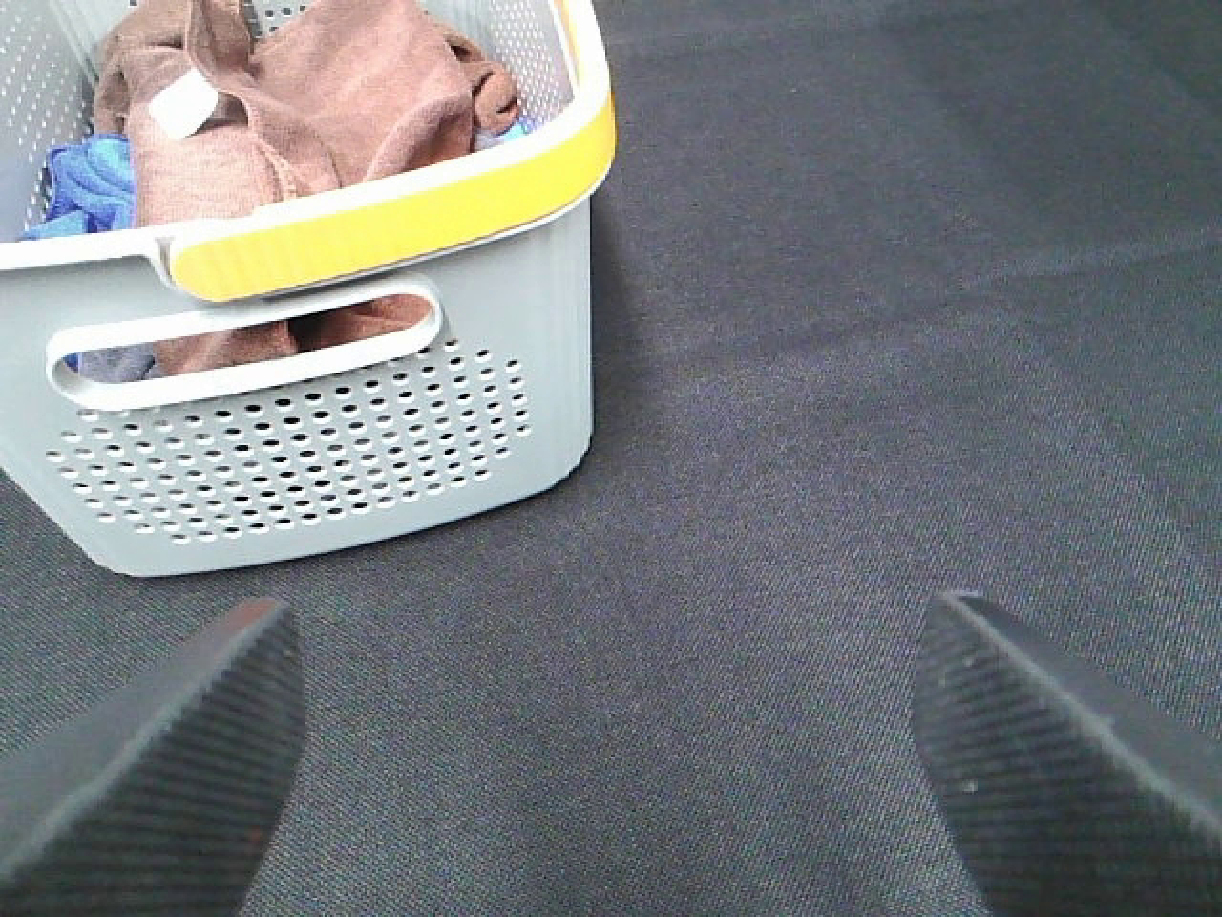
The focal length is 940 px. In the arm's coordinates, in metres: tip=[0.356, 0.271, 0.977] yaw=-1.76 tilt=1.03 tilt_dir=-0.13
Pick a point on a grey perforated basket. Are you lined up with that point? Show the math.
Grey perforated basket: pixel (323, 461)
Spot straight below the gripper: below the picture
Error right in the picture ~ -0.123 m
Error up in the picture ~ 0.162 m
Picture right, in the arm's axes = (cos(yaw), sin(yaw)) = (cos(-1.76), sin(-1.76)) = (-0.188, -0.982)
Picture up, in the arm's axes = (-sin(yaw), cos(yaw)) = (0.982, -0.188)
Move = error right * picture right + error up * picture up = -0.123 * (-0.188, -0.982) + 0.162 * (0.982, -0.188) = (0.182, 0.090) m
Goal = tip + move = (0.356, 0.271) + (0.182, 0.090) = (0.538, 0.361) m
Distance to move = sqrt(0.182**2 + 0.090**2) = 0.203 m
Lined up (within 0.02 m)? 0.203 >= 0.02, so no
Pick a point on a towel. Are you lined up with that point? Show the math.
Towel: pixel (203, 182)
Spot straight below the gripper: below the picture
Error right in the picture ~ -0.201 m
Error up in the picture ~ 0.312 m
Picture right, in the arm's axes = (cos(yaw), sin(yaw)) = (cos(-1.76), sin(-1.76)) = (-0.188, -0.982)
Picture up, in the arm's axes = (-sin(yaw), cos(yaw)) = (0.982, -0.188)
Move = error right * picture right + error up * picture up = -0.201 * (-0.188, -0.982) + 0.312 * (0.982, -0.188) = (0.344, 0.139) m
Goal = tip + move = (0.356, 0.271) + (0.344, 0.139) = (0.700, 0.410) m
Distance to move = sqrt(0.344**2 + 0.139**2) = 0.371 m
Lined up (within 0.02 m)? 0.371 >= 0.02, so no
